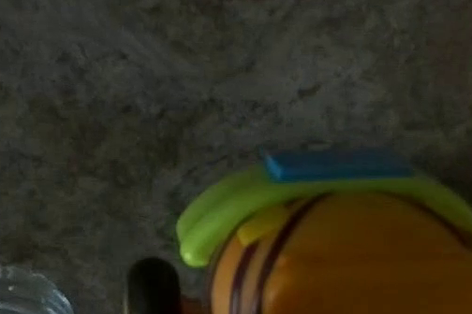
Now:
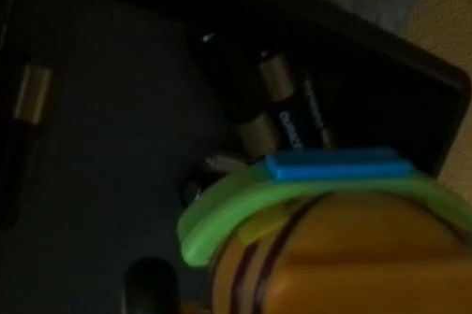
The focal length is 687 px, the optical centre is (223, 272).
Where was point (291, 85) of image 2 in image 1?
out of view
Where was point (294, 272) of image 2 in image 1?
moved
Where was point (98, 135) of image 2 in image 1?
hidden
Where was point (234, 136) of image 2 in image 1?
out of view
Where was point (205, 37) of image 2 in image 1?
out of view
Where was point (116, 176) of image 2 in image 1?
out of view
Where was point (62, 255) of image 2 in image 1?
out of view
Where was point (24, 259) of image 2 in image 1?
out of view
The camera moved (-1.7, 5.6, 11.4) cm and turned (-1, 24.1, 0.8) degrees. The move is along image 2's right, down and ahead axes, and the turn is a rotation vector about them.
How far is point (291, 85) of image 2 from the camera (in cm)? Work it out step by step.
Same point in image 1: out of view, so can't triangulate
Depth ≈ 23.2 cm
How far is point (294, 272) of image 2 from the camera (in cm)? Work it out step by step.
Same point in image 1: it moved, so can't triangulate
Depth ≈ 13.8 cm
